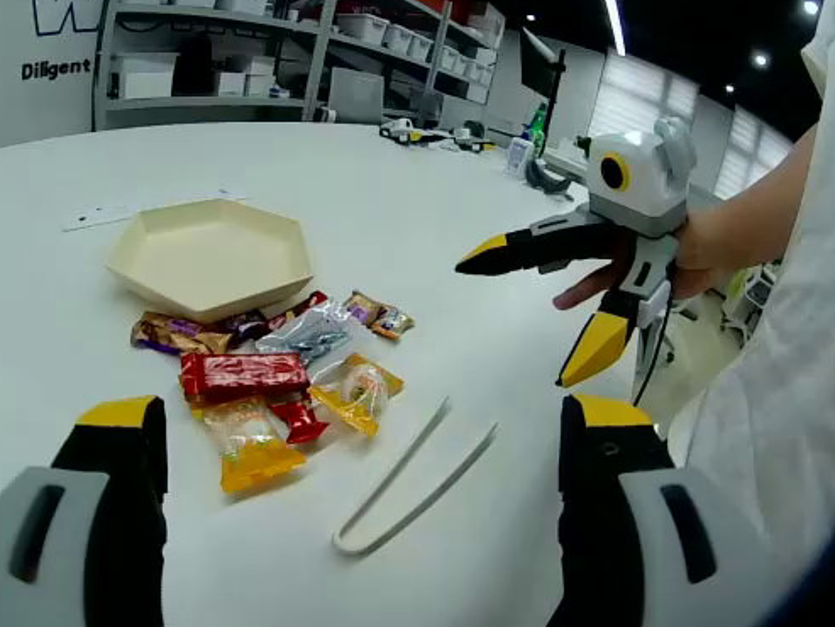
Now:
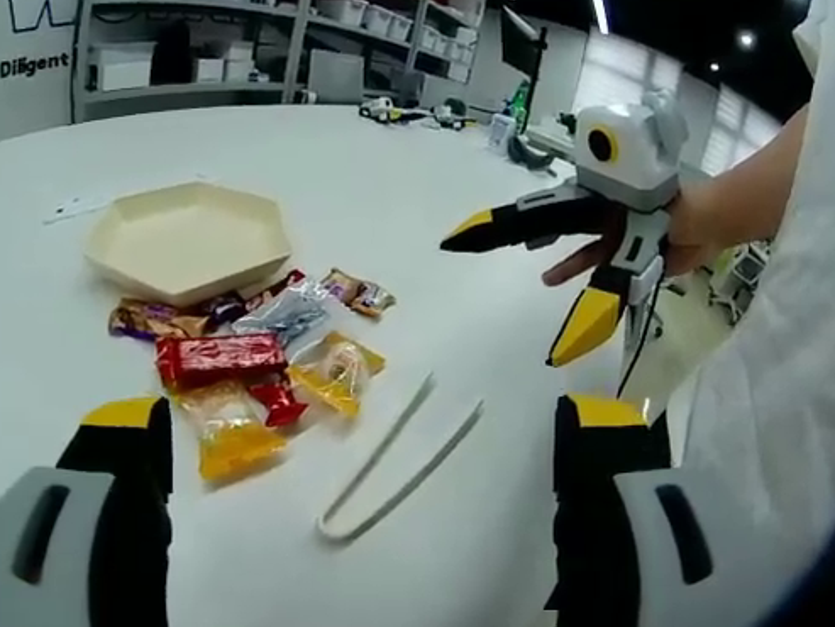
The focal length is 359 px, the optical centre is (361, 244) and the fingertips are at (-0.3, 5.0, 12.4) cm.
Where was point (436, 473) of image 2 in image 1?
[450, 492]
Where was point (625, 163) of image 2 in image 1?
[635, 190]
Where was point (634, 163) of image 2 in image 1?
[643, 190]
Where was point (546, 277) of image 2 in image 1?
[557, 301]
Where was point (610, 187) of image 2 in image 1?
[620, 213]
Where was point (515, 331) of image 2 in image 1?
[527, 354]
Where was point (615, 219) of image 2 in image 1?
[625, 244]
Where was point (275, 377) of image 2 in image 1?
[297, 395]
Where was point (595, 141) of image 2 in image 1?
[607, 169]
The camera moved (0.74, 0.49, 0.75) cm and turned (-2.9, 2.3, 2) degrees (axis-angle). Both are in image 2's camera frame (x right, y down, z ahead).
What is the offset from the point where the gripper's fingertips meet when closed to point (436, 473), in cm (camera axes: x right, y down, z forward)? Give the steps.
In image 1: (450, 492)
Lens distortion: too large to triangulate
Estimated depth ≈ 18.7 cm
Right of the camera ≈ 4.7 cm
Down from the camera ≈ 14.3 cm
Offset = (right, down, depth) − fingertips = (4.7, 14.3, 18.7) − (-0.3, 5.0, 12.4) = (5.0, 9.3, 6.3) cm
Between the fingers? no
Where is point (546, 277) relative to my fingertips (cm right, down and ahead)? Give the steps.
In image 1: (557, 301)
Lens distortion: too large to triangulate
Estimated depth ≈ 25.1 cm
Right of the camera ≈ 14.3 cm
Down from the camera ≈ 2.5 cm
Offset = (right, down, depth) − fingertips = (14.3, 2.5, 25.1) − (-0.3, 5.0, 12.4) = (14.6, -2.5, 12.7) cm
Between the fingers? no
